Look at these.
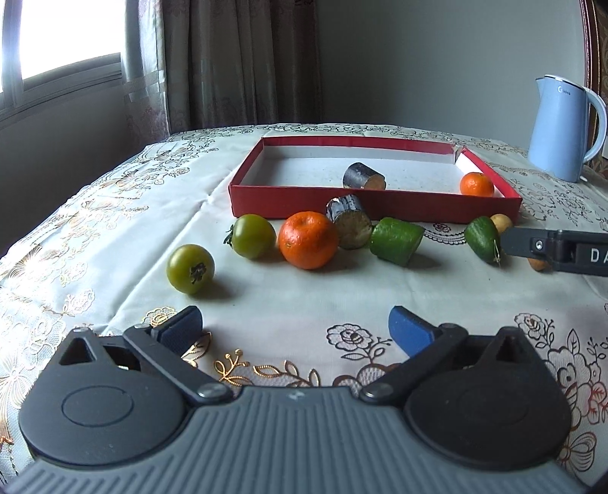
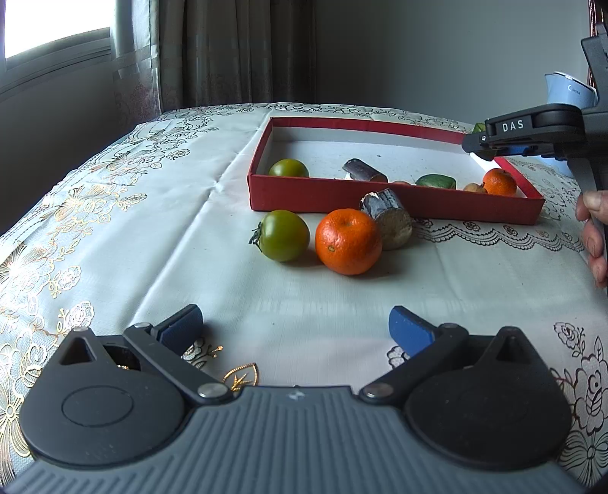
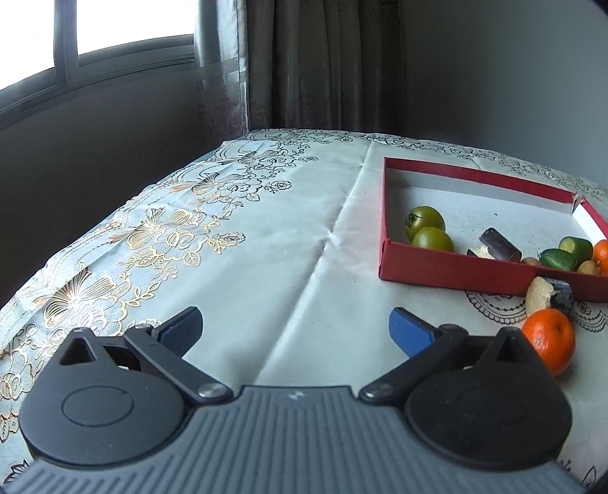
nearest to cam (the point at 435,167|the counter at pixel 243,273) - the counter at pixel 243,273
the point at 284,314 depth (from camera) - 18 cm
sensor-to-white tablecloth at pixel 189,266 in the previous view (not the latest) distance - 19 cm
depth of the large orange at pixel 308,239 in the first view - 20 cm
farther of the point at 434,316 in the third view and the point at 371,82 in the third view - the point at 371,82 in the third view
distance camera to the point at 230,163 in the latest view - 45 cm
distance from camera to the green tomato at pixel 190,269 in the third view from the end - 17 cm
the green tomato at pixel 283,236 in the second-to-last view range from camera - 18 cm
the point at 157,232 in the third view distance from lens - 27 cm
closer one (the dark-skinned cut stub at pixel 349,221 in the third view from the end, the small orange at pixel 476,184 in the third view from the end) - the dark-skinned cut stub
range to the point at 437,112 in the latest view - 106 cm
